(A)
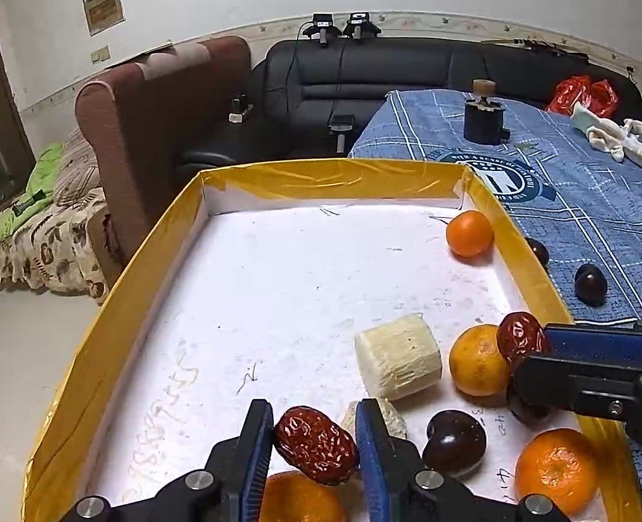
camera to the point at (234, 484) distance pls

0.072 m

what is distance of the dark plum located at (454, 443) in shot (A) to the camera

0.123 m

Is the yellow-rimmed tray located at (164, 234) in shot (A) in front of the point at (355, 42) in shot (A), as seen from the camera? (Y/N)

Y

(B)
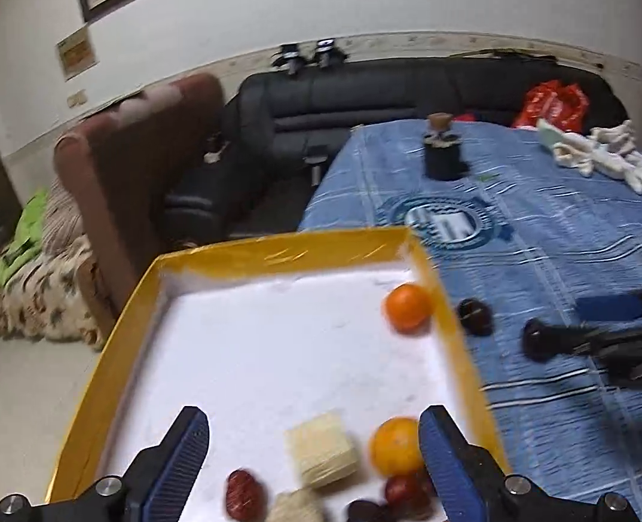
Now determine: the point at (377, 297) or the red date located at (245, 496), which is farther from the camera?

The point at (377, 297)

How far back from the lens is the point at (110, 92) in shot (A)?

0.911 m

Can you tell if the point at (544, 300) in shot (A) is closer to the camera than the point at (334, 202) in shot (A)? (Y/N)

Y

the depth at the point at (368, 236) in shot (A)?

0.277 m

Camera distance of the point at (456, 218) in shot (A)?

0.242 m

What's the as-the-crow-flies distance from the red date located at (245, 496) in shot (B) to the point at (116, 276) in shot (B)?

1.305 m

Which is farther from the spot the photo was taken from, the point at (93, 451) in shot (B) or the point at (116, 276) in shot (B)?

The point at (116, 276) in shot (B)

